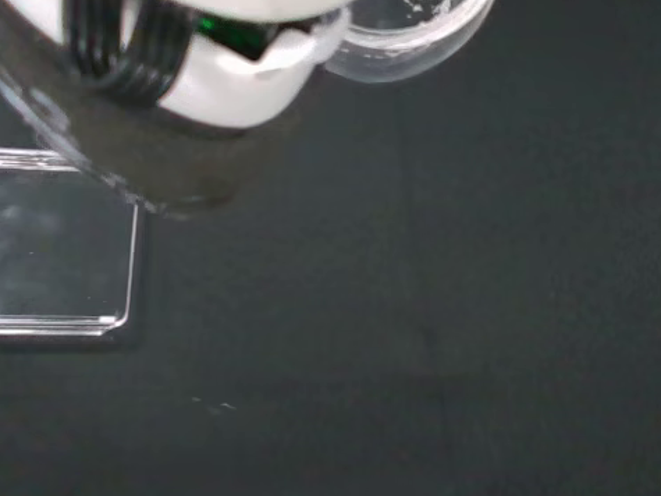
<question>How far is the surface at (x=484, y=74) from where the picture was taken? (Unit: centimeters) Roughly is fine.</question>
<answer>51 cm</answer>
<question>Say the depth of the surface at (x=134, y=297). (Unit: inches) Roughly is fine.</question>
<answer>16 in</answer>
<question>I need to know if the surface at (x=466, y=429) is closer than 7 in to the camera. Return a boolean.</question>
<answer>false</answer>
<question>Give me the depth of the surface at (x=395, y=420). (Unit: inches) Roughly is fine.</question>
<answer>15 in</answer>
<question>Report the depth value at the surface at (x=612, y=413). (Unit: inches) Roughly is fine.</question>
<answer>16 in</answer>
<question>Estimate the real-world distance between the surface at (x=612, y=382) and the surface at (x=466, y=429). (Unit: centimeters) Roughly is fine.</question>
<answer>8 cm</answer>
